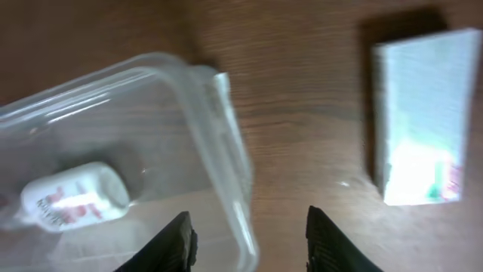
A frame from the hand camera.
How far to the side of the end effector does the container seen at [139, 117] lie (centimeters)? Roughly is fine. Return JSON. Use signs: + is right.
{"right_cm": -9}
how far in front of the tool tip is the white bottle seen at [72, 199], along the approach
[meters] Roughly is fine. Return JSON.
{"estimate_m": 0.11}
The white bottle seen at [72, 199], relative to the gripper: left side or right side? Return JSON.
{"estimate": "left"}
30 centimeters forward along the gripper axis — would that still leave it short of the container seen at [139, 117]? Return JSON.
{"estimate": false}
